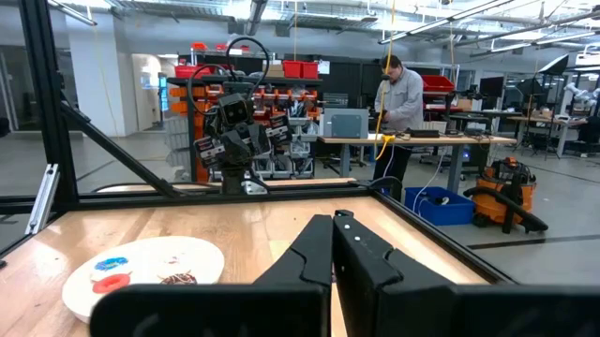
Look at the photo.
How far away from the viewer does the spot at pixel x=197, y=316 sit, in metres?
0.034 metres

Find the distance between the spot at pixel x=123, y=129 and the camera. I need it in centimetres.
457.1 centimetres

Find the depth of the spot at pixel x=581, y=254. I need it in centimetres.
201.6 centimetres

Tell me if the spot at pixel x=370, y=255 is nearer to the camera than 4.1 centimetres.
nope

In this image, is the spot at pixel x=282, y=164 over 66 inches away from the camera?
yep

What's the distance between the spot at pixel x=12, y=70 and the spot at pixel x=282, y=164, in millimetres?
4264 millimetres

